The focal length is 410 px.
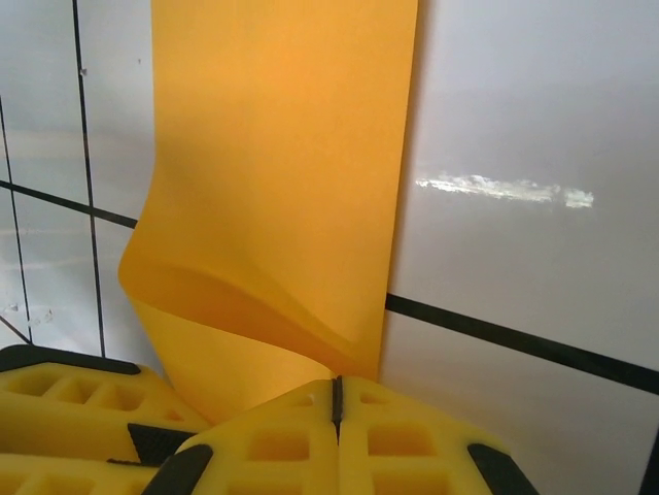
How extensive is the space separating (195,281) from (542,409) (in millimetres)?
105

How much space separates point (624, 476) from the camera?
0.231 feet

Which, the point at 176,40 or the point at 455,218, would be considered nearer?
the point at 455,218

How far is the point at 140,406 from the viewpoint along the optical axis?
0.107 metres

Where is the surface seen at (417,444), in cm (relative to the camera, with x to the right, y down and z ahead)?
(1.5, 3.4, 7.1)

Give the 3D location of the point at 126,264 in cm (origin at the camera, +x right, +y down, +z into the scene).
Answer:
(-7.5, 0.5, 15.0)

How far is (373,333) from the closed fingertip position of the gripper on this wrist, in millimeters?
18

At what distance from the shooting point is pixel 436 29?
7.7cm

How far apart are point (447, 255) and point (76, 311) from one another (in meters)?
0.197

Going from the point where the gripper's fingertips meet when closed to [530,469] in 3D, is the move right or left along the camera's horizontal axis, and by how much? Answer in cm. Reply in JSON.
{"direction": "right", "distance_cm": 3.8}

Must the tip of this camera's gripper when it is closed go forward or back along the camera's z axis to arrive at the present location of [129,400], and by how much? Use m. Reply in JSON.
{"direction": "forward", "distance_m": 0.021}

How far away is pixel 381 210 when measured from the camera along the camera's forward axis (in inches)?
3.54

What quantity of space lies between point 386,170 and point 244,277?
0.185 ft

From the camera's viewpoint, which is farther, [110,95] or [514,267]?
[110,95]

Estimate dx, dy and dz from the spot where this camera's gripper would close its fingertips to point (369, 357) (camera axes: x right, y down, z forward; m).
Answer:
(0.008, -0.009, 0.006)

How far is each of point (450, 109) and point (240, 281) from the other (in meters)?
0.076

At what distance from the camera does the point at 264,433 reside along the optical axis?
7.0 cm

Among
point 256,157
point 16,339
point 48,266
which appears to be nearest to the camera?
point 256,157

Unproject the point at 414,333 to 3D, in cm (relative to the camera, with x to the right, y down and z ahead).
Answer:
(1.9, 1.8, 9.1)

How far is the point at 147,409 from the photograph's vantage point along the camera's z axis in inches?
4.19

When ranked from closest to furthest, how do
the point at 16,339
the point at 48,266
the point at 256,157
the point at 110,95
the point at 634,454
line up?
the point at 634,454 < the point at 256,157 < the point at 110,95 < the point at 48,266 < the point at 16,339

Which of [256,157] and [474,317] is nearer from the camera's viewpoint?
[474,317]

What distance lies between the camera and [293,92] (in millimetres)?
99

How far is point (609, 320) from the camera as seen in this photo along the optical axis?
0.068 meters

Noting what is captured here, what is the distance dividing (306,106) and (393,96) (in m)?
0.023

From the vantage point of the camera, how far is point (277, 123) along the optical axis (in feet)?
0.341

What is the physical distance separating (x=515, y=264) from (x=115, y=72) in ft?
0.489
